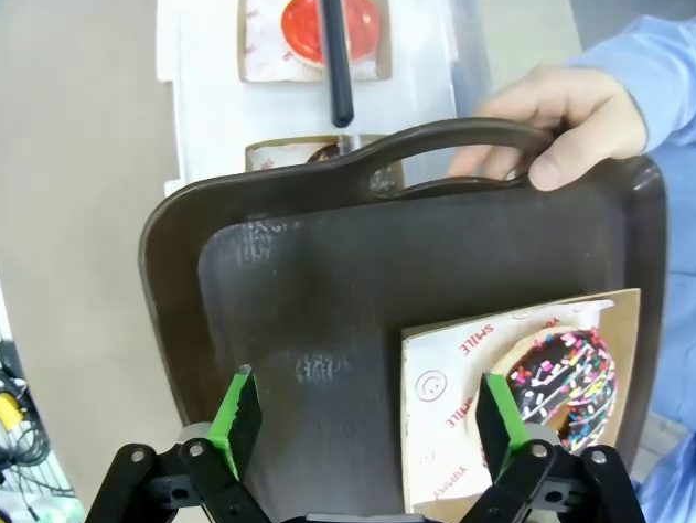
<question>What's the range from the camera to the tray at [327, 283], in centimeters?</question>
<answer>17.9cm</answer>
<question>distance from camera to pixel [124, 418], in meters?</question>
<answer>0.388m</answer>
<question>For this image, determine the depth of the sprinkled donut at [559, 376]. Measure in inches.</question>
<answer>6.6in</answer>
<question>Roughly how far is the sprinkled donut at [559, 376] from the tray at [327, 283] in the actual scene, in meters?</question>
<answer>0.120m</answer>
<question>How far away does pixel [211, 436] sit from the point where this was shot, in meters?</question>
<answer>0.100m</answer>
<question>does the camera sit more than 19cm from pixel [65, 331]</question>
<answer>yes</answer>
